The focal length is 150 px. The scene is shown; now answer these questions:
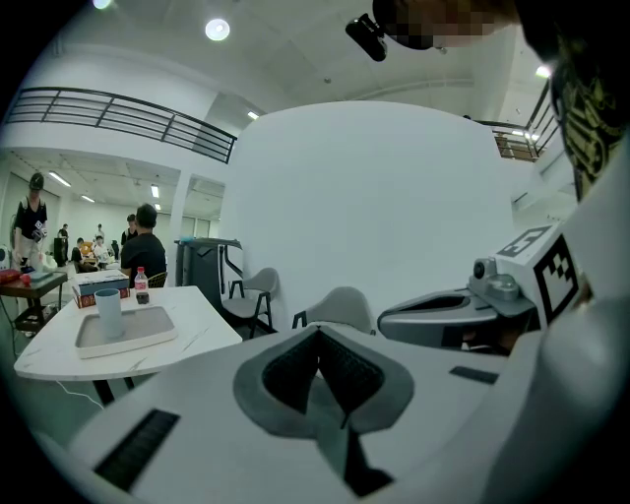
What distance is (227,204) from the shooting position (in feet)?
8.165

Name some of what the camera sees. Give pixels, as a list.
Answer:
- cup [107,311]

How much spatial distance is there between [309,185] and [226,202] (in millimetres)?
2036

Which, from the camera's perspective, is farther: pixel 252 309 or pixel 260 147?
pixel 260 147

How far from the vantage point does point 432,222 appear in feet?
2.618

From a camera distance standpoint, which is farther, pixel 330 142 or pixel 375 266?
pixel 330 142

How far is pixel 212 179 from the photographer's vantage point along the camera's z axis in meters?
2.507

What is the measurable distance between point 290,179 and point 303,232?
66.3cm

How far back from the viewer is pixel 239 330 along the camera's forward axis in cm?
157.6

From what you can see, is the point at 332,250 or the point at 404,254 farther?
the point at 332,250

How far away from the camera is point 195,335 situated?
1.139ft

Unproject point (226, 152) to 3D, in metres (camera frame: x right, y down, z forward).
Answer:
(-2.082, -2.366, 2.760)

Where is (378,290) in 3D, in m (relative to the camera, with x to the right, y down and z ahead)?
(0.439, 0.266, 0.982)

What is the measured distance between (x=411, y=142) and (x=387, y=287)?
1.110 m

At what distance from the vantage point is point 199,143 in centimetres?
227.9

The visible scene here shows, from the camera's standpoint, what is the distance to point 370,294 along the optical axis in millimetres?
1011

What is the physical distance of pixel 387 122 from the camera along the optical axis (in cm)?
95.1

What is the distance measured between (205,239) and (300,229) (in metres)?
1.052
